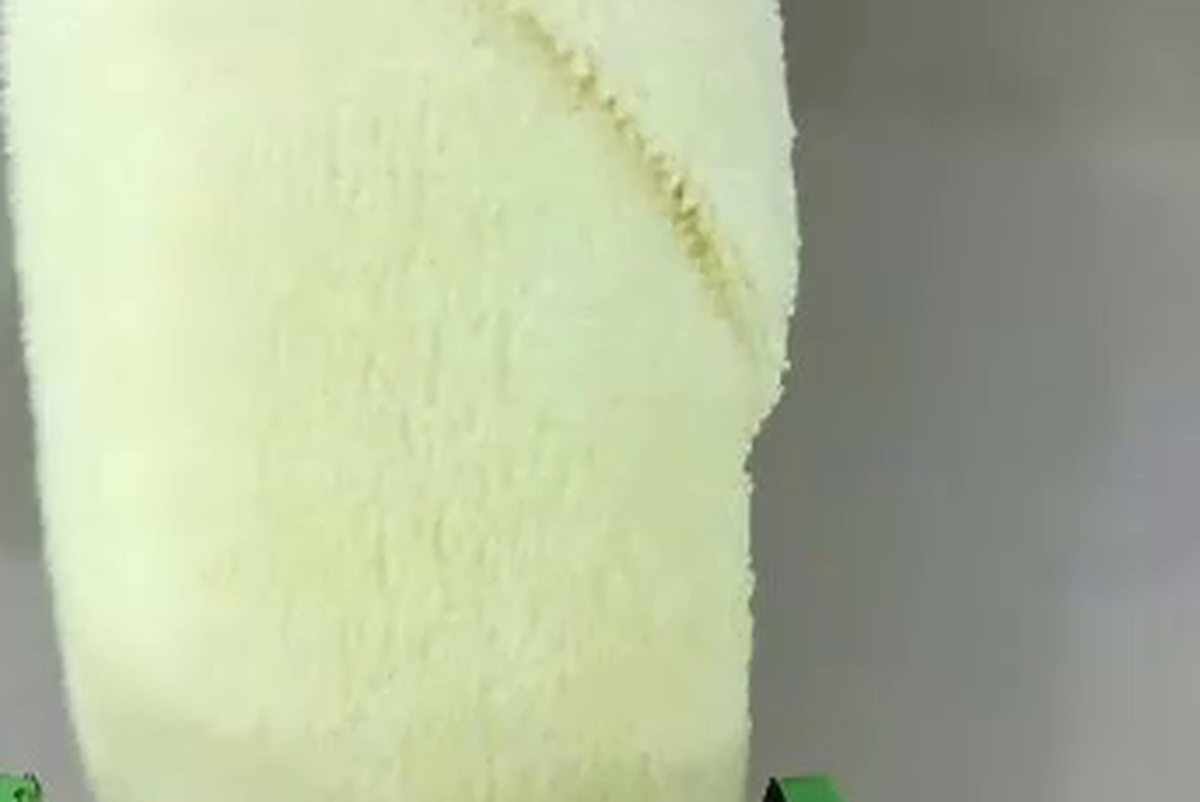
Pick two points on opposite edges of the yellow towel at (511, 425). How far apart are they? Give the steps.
Actual size ≈ 6.0 cm
Edges: (42, 471), (770, 400)
Size in the image = √((770 - 42)² + (471 - 400)²) = 731 px
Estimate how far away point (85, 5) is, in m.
0.09
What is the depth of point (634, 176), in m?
0.09
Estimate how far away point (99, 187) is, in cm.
8.9
